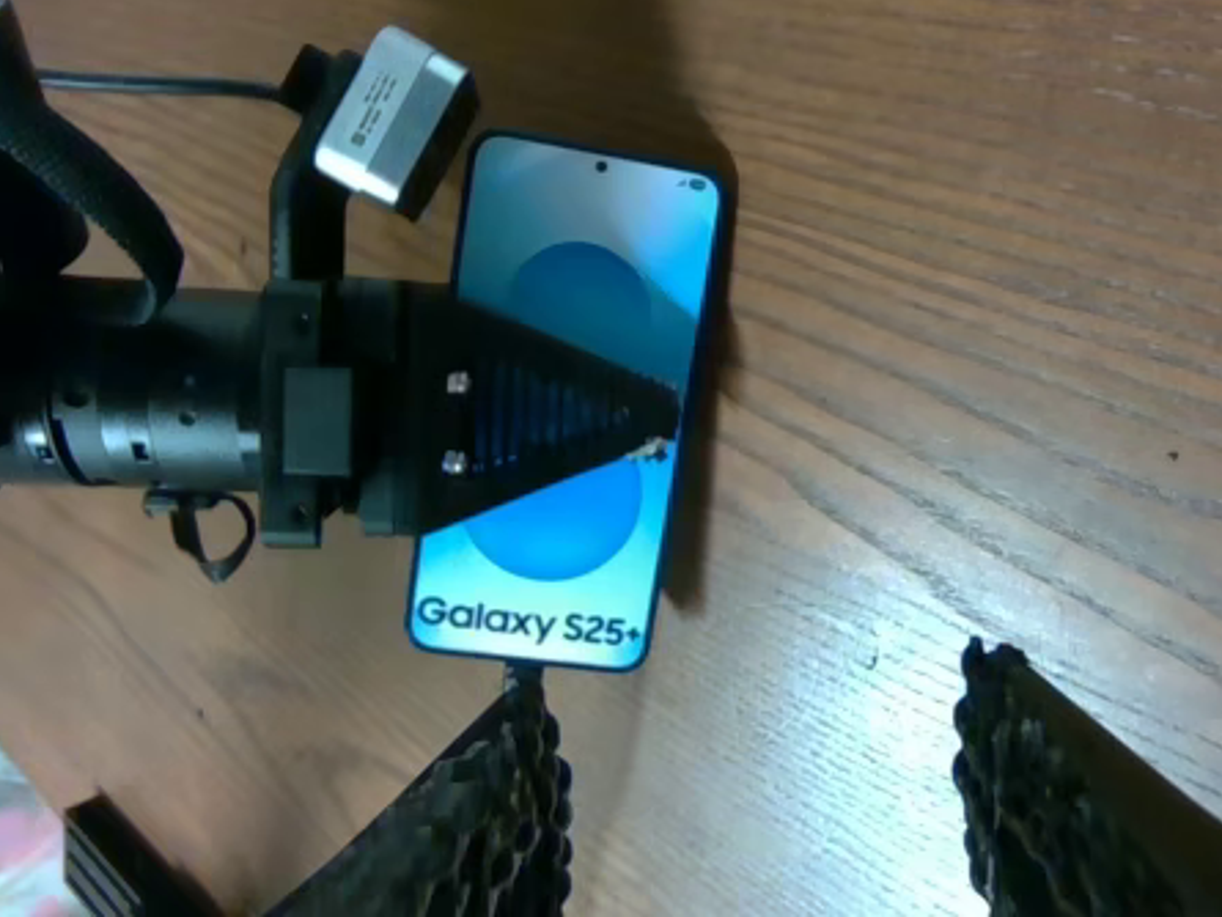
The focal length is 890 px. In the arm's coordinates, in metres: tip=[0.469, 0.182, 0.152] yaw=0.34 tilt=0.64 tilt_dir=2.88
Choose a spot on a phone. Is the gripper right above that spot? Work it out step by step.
Phone: at (589, 226)
Spot straight below the gripper: (1058, 513)
Error right in the picture ~ -0.126 m
Error up in the picture ~ 0.076 m
Picture right, in the arm's axes = (cos(yaw), sin(yaw)) = (cos(0.34), sin(0.34)) = (0.943, 0.333)
Picture up, in the arm's axes = (-sin(yaw), cos(yaw)) = (-0.333, 0.943)
Move = error right * picture right + error up * picture up = -0.126 * (0.943, 0.333) + 0.076 * (-0.333, 0.943) = (-0.144, 0.030) m
New position = tip + move = (0.469, 0.182) + (-0.144, 0.030) = (0.325, 0.212) m
Length of the move = sqrt((-0.144)**2 + 0.030**2) = 0.147 m
Lined up (within 0.02 m)? 0.147 >= 0.02, so no
